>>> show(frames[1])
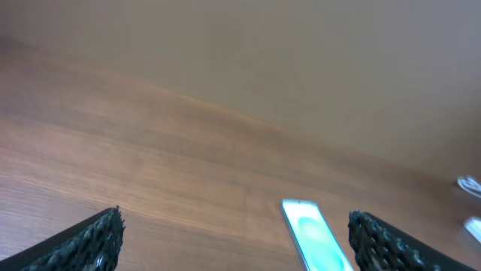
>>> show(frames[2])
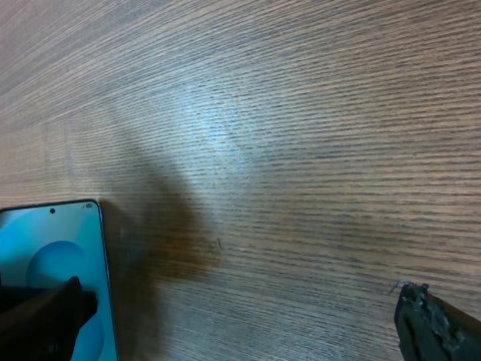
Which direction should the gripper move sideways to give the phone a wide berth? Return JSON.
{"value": "right"}
